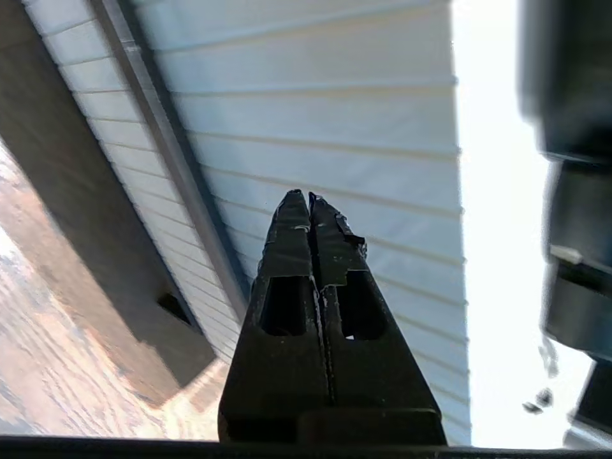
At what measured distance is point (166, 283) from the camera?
1.770ft

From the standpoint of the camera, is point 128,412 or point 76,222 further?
point 128,412

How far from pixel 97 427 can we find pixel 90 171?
33.2cm

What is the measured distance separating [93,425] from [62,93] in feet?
1.331

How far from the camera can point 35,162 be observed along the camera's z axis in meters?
0.393

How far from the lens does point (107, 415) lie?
1.672 ft

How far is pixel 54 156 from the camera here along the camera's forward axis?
0.405 metres

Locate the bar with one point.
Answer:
[165, 139]

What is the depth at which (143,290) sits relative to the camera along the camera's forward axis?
515mm

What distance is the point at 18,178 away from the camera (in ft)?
1.261

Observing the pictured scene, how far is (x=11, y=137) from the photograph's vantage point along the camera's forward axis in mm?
373

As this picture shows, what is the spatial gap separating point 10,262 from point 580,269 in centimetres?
47.3

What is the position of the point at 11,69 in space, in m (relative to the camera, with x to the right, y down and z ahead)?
(-0.281, -0.153, 0.362)

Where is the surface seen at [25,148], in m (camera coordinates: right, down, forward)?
(-0.282, -0.081, 0.384)

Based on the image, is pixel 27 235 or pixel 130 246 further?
pixel 130 246

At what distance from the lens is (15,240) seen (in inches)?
15.45

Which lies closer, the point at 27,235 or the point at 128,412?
the point at 27,235

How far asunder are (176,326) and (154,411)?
0.419 ft
